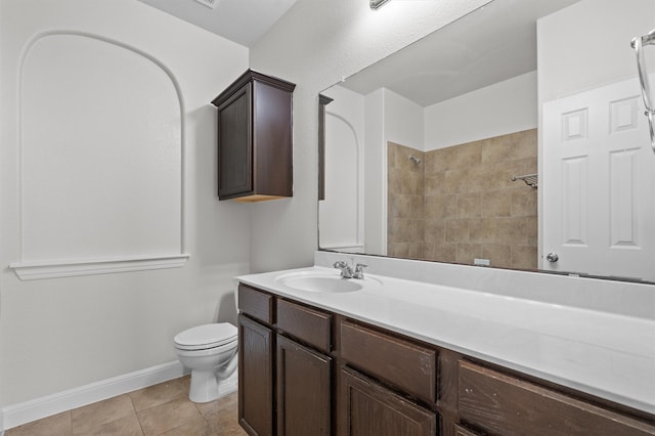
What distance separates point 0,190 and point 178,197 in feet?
3.12

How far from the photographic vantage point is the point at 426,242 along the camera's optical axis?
4.74ft

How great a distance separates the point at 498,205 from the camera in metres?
1.22

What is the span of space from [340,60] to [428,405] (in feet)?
5.86

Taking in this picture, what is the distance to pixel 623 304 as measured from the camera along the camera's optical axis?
0.91 metres

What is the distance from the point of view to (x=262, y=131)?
6.89 feet

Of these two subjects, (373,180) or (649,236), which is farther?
(373,180)

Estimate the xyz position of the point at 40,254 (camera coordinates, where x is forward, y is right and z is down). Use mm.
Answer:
(1886, -1727, 219)

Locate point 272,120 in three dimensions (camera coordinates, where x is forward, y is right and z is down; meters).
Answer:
(2.14, -0.37, -0.67)

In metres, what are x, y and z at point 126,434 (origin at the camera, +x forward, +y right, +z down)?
(1.72, -1.10, 1.19)

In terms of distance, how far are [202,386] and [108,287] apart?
0.92 meters

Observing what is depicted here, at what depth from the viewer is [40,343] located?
1.89m

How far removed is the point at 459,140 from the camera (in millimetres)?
1361

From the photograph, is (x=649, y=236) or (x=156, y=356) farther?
(x=156, y=356)

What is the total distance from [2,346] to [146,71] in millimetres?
1932

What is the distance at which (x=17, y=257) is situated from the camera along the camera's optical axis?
1812mm

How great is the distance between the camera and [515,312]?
0.97m

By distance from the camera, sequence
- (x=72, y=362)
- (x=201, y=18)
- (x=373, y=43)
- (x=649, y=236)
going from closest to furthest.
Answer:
(x=649, y=236), (x=373, y=43), (x=72, y=362), (x=201, y=18)

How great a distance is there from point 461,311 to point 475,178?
1.91ft

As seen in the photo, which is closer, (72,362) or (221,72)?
(72,362)

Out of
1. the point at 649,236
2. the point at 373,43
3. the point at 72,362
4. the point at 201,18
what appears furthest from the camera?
the point at 201,18

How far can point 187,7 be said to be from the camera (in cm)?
225

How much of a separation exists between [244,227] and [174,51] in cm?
145
